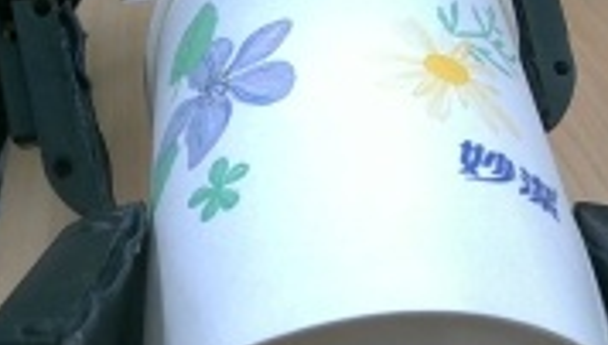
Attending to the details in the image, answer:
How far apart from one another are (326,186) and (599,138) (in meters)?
0.26

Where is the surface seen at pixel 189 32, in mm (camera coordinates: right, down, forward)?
(-15, -18, 99)

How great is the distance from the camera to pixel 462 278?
67mm

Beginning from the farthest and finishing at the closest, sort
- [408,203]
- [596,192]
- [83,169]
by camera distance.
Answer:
[596,192], [83,169], [408,203]

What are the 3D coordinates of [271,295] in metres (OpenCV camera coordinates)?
(-0.003, 0.012, 0.069)

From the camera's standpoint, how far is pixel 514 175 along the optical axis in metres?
0.08

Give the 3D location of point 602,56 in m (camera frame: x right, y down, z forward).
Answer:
(0.138, -0.053, 0.346)

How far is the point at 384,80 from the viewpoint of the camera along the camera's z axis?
0.08m

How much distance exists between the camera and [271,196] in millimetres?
75

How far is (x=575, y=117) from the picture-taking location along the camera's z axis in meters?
0.32

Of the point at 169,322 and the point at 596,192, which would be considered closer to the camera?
the point at 169,322

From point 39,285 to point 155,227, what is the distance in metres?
0.02

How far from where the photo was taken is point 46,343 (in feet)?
0.21

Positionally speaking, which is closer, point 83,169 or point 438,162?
point 438,162

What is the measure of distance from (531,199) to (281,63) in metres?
0.03

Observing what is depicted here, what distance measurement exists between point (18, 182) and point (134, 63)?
96 mm

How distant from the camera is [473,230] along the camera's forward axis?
71 mm

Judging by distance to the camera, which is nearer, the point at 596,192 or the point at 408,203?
the point at 408,203

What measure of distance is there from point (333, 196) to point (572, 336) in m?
0.03

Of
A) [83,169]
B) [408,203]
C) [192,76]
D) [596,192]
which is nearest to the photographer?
[408,203]

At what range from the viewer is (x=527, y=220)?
76mm

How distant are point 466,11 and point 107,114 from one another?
31.1 centimetres

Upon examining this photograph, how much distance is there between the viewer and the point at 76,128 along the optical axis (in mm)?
129
